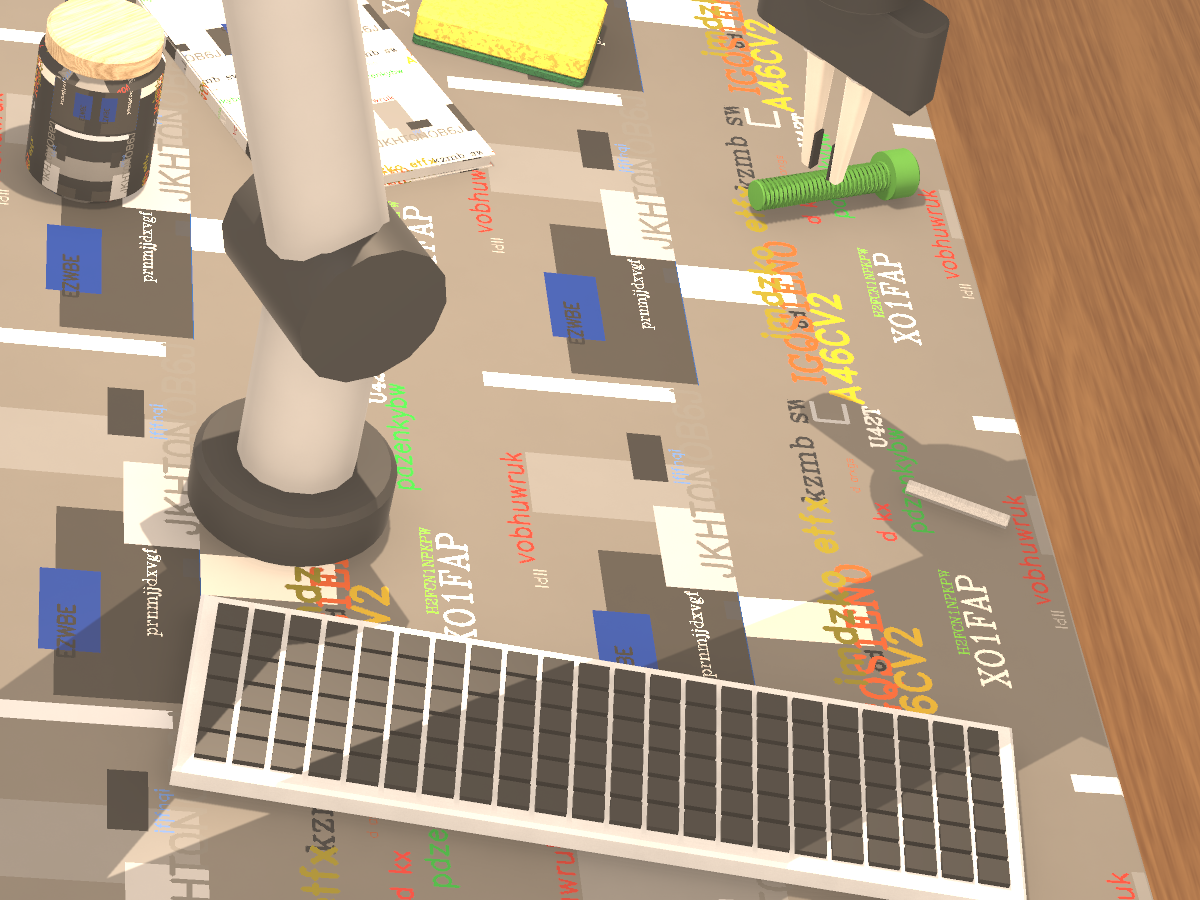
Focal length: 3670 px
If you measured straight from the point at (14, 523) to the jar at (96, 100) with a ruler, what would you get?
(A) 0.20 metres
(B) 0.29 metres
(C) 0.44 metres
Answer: B
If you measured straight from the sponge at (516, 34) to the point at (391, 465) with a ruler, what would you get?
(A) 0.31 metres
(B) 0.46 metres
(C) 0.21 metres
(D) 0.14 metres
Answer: B
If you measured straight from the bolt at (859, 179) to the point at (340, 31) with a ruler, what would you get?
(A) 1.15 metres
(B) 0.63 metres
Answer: B
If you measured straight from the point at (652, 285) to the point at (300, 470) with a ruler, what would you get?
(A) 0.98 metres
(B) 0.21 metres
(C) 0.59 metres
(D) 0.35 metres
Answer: D
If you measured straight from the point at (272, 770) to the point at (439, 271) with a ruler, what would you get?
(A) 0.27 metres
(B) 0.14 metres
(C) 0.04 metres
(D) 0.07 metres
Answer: A
